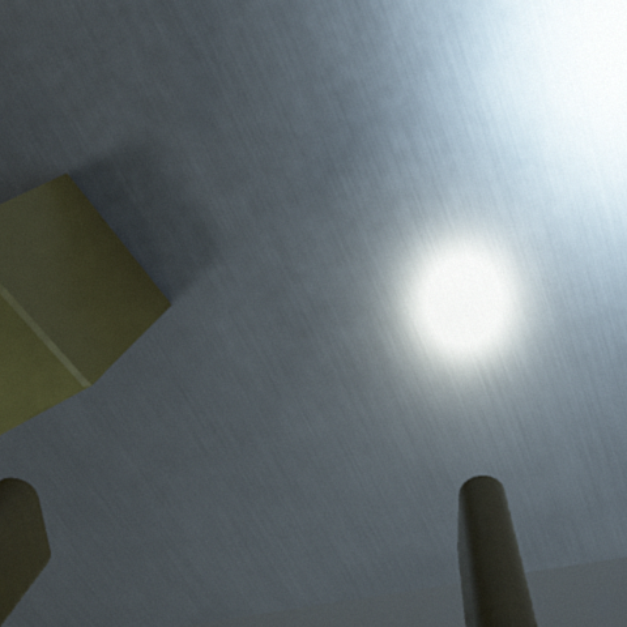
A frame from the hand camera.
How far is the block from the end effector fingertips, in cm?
10.8
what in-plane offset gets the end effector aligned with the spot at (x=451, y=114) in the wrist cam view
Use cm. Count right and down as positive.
4.7, -7.9
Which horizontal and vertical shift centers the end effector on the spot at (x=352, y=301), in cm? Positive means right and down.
1.3, -1.3
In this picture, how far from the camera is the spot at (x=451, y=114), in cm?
21.1
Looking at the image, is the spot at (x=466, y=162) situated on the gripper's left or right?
right
